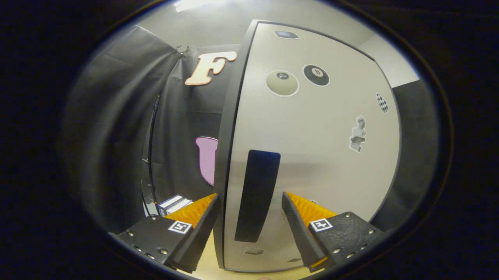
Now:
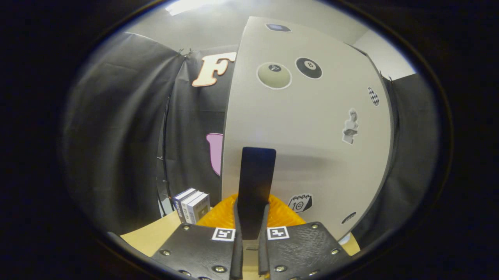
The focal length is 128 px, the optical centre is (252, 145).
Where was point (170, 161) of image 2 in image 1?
[155, 164]
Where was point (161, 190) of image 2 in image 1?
[146, 194]
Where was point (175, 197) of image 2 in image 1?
[161, 205]
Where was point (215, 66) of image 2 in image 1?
[211, 64]
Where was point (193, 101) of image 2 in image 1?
[185, 100]
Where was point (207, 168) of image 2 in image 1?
[196, 174]
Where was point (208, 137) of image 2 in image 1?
[198, 140]
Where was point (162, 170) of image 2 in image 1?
[148, 173]
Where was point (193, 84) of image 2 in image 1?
[186, 82]
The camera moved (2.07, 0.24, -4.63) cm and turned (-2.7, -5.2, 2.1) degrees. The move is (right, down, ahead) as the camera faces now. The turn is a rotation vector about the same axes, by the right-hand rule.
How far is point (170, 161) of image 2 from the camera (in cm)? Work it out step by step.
Match in image 1: (155, 164)
Lens distortion: too large to triangulate
Depth ≈ 65.1 cm
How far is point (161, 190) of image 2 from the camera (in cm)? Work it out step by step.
Match in image 1: (146, 194)
Lens distortion: too large to triangulate
Depth ≈ 65.0 cm
